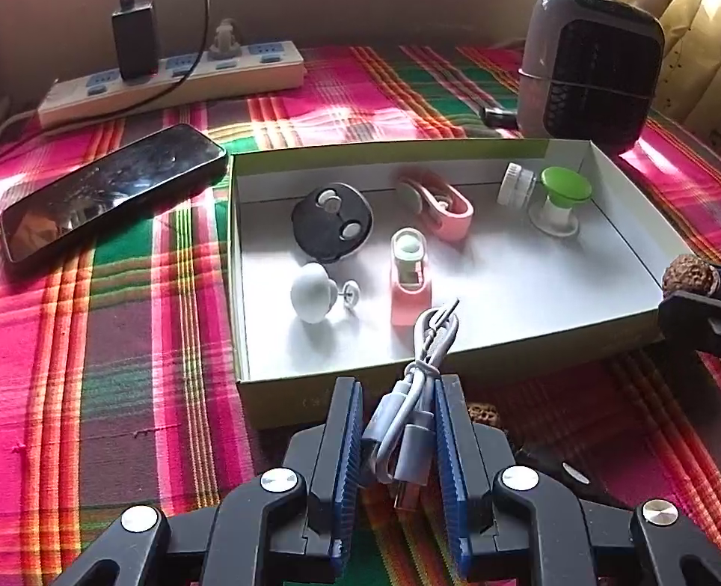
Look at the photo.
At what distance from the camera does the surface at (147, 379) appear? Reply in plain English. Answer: 18.6 cm.
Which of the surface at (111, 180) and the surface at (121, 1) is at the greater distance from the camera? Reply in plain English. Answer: The surface at (121, 1) is more distant.
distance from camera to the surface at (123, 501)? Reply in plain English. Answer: That's 14.9 cm.
